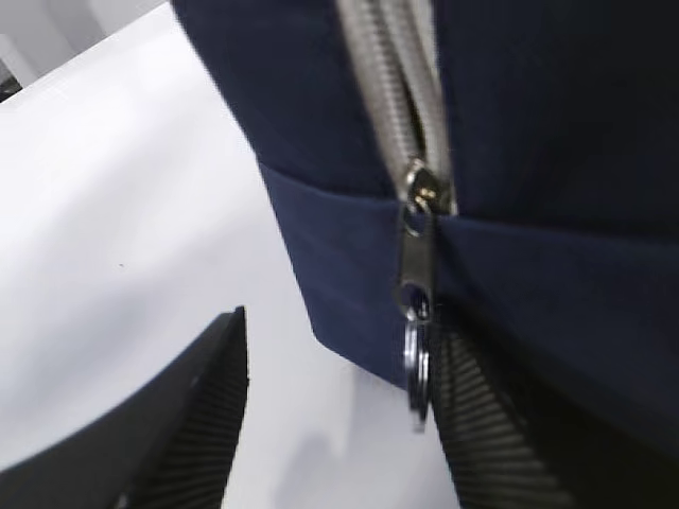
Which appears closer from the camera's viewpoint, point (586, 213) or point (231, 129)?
point (586, 213)

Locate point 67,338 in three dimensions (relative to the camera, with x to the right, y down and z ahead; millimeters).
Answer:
(-128, 48, 245)

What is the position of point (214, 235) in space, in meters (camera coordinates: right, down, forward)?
(-0.066, 0.000, 0.271)

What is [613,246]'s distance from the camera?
0.080 meters

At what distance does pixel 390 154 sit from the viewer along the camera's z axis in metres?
0.094

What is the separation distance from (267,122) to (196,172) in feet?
0.758

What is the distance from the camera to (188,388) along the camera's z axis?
84 millimetres

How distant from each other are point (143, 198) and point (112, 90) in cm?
20.2

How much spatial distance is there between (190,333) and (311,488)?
9.0 centimetres

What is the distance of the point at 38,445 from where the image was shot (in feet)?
0.669

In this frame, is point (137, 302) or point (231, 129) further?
point (231, 129)

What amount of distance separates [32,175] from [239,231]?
8.61 inches

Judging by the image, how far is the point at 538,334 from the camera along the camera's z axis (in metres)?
0.103

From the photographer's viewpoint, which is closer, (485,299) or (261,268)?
(485,299)

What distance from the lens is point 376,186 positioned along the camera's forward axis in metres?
0.102

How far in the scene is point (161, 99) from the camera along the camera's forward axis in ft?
1.394

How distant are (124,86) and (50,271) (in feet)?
0.786

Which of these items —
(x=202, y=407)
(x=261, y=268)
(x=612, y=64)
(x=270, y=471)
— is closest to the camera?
(x=612, y=64)

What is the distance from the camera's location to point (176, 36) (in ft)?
1.737

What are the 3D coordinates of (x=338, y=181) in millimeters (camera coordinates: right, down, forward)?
(-1, -11, 108)

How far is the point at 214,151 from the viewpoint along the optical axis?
1.104 feet

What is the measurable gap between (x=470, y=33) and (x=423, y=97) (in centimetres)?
1.7

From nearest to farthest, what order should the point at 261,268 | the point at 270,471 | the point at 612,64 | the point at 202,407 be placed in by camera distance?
the point at 612,64 < the point at 202,407 < the point at 270,471 < the point at 261,268
